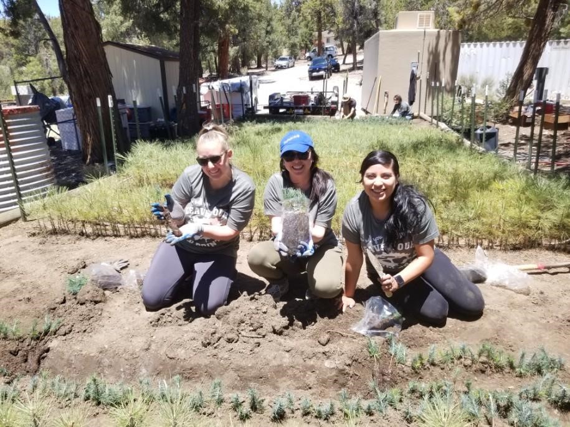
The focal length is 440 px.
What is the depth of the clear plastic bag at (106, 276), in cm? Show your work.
Edge pixels: (88, 276), (121, 276)
Actual size ≈ 25.8 cm
Apparent size = 121 − 88 = 33 px
Depth = focal length × actual size / apparent size = 440 × 25.8 / 33 = 344.0 cm
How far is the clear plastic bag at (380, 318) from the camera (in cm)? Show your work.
Edge pixels: (352, 326), (401, 326)
Actual size ≈ 30.4 cm
Apparent size = 401 − 352 = 49 px
Depth = focal length × actual size / apparent size = 440 × 30.4 / 49 = 273.0 cm
